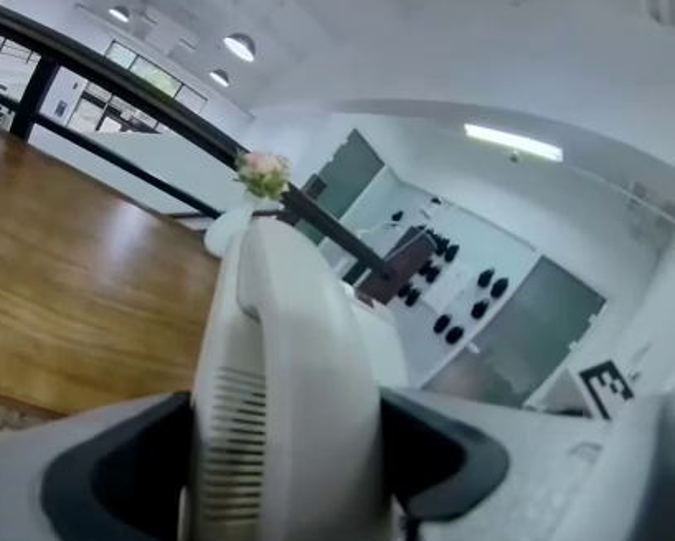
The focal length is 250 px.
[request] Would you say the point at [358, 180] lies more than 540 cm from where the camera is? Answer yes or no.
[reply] No.
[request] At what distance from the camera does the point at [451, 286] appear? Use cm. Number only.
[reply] 324.9
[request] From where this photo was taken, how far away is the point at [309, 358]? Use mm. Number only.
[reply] 81
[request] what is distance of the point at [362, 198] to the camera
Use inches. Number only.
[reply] 171.0
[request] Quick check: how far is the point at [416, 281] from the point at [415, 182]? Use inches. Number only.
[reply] 67.9
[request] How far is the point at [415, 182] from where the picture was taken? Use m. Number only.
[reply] 4.139
